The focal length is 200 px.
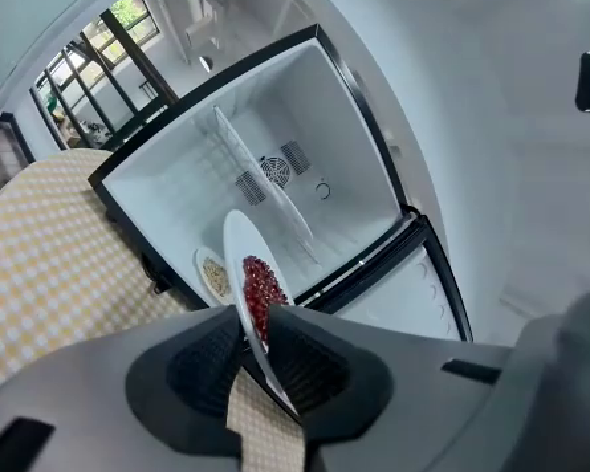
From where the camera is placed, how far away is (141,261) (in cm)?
29.6

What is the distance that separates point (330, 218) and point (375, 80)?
126.7 cm

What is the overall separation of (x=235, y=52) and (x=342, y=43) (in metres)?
3.564

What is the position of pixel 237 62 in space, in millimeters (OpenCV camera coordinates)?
(-72, -247, 214)

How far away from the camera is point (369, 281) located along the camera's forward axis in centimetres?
36.9

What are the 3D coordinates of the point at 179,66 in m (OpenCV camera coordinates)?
(-2.421, -3.739, 2.972)

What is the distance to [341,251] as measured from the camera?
1.379 feet

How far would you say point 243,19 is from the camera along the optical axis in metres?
2.441

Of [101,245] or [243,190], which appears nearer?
[101,245]

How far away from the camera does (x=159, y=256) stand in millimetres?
286

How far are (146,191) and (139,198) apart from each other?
0.115 feet

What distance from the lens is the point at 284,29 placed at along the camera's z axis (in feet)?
7.766

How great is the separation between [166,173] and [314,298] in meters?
0.433

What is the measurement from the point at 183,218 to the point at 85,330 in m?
0.314

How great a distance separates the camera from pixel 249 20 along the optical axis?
246.8 centimetres

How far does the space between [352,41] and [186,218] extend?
1.524 metres

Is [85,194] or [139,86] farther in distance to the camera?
[139,86]

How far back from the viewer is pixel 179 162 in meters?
0.402

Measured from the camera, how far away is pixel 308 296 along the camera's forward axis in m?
0.400

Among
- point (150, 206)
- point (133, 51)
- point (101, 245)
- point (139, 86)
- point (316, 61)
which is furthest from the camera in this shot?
point (139, 86)

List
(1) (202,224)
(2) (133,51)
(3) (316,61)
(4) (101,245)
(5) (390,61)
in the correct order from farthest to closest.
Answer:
(5) (390,61), (2) (133,51), (1) (202,224), (3) (316,61), (4) (101,245)

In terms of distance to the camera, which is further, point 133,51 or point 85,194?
point 133,51

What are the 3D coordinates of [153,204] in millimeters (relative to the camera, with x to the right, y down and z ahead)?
(-267, -53, 315)
